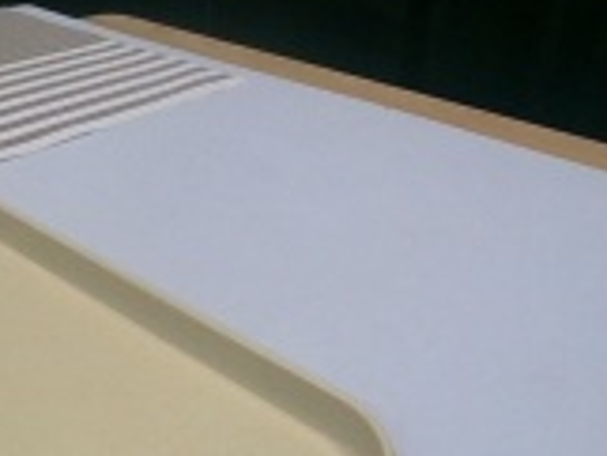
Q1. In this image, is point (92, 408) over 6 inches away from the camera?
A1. yes

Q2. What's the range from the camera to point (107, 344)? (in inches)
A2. 11.3

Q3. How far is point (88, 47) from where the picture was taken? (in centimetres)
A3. 62.9

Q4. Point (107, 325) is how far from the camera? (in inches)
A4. 11.6

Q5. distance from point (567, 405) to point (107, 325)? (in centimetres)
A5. 16.2

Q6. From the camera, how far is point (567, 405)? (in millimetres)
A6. 284

